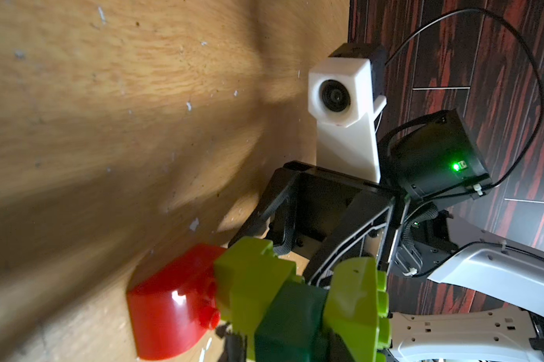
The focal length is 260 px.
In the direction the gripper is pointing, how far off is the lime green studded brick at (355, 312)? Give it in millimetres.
12
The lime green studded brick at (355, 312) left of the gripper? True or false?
False.
